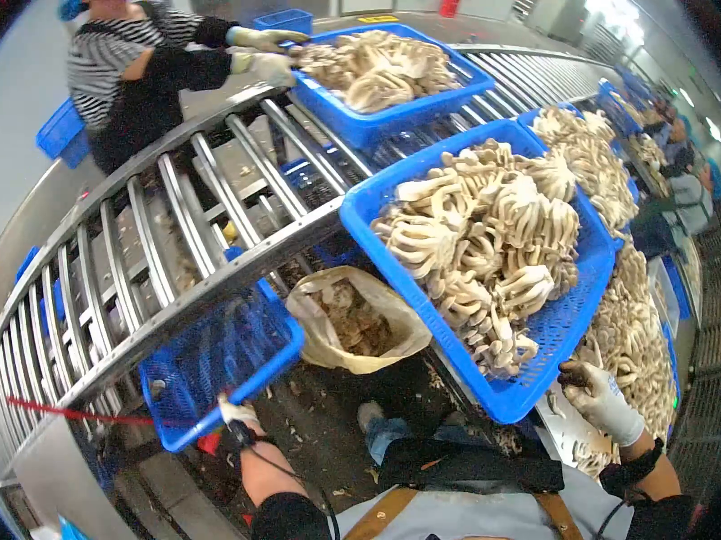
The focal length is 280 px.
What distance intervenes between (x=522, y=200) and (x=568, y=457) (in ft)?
2.410

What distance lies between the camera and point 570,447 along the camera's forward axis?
49.9cm

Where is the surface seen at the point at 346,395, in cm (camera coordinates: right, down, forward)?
(-6.5, 59.5, 121.6)

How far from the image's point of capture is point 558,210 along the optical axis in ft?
1.448

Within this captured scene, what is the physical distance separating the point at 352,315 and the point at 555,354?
2.142 ft

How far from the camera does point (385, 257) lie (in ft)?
1.327

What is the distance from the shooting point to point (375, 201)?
0.461 meters

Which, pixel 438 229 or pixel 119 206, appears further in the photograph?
pixel 119 206

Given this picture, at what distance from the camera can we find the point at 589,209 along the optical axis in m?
0.554

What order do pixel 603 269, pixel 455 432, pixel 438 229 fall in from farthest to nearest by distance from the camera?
pixel 455 432 → pixel 603 269 → pixel 438 229

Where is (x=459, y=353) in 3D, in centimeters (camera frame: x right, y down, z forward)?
(14.6, 12.1, 37.7)

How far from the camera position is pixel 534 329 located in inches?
21.88

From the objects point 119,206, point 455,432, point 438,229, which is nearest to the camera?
point 438,229

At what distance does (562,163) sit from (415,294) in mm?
498

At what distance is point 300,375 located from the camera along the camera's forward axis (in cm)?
122.8

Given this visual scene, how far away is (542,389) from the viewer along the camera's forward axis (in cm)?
38.0

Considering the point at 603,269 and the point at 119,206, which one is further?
the point at 119,206

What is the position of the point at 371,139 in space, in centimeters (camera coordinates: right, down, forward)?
(3.2, -34.6, 67.4)

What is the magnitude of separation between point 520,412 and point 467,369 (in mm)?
134

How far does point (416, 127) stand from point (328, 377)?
1.110 meters

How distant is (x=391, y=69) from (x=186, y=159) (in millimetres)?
940

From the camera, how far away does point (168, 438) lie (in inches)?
21.54
